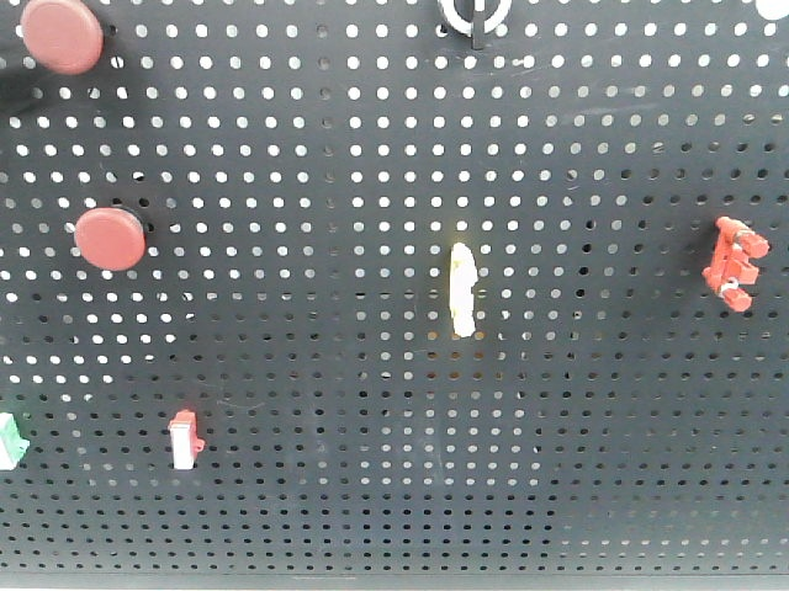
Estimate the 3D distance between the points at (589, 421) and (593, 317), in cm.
8.5
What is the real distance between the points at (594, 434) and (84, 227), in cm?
36.5
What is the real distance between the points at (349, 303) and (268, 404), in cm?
10.0
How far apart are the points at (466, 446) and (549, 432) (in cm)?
6.0
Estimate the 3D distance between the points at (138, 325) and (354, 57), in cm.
22.2
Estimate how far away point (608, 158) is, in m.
0.35
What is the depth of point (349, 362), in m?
0.41
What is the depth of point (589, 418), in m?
0.43
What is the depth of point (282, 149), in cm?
34.8
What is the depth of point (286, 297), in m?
0.39
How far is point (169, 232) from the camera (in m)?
0.37
